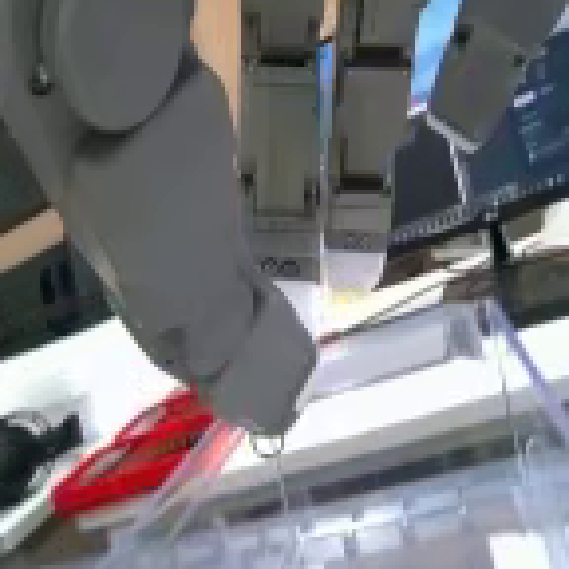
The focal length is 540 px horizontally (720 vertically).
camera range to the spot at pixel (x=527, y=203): 82.0 centimeters
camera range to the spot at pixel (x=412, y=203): 88.5 centimeters
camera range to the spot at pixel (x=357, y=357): 23.3 centimeters
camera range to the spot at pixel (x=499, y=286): 79.5 centimeters
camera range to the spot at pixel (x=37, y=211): 118.7 centimeters
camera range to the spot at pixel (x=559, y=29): 79.7 centimeters
